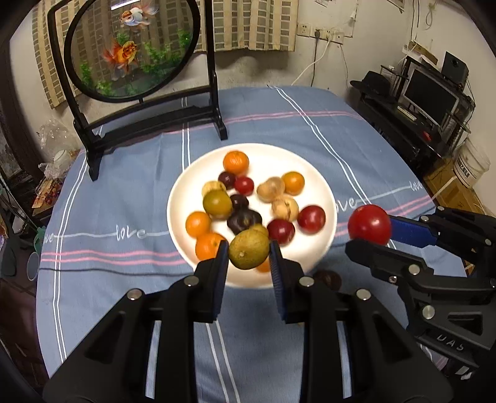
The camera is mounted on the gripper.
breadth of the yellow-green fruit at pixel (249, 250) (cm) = 2.8
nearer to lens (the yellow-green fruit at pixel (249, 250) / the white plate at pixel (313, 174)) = yellow-green fruit
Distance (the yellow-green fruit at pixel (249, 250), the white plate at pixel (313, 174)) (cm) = 24.1
